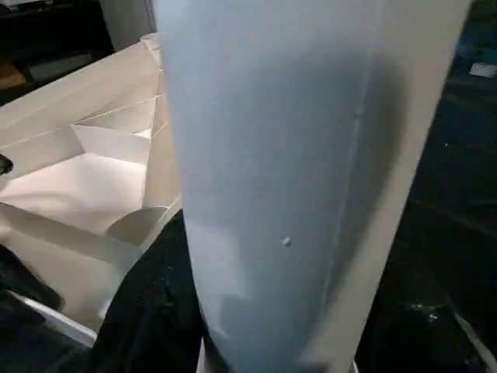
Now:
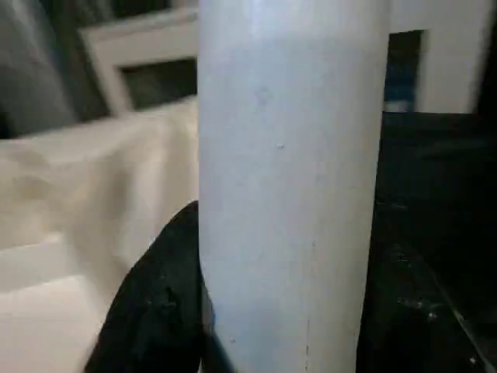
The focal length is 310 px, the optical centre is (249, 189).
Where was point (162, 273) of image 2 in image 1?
on the gripper
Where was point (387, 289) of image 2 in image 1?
on the gripper
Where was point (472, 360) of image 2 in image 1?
on the gripper
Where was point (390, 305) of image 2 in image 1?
on the gripper
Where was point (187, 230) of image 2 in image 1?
on the gripper
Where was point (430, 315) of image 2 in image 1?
on the gripper
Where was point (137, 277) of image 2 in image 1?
on the gripper
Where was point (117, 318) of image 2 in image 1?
on the gripper
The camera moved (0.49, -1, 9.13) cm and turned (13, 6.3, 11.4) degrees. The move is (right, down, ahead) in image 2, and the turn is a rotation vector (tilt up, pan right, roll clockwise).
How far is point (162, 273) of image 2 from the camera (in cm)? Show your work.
Match in image 1: it moves with the camera, so can't triangulate
Estimated depth ≈ 7.0 cm
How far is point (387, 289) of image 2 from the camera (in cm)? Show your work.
Match in image 1: it moves with the camera, so can't triangulate
Estimated depth ≈ 7.0 cm
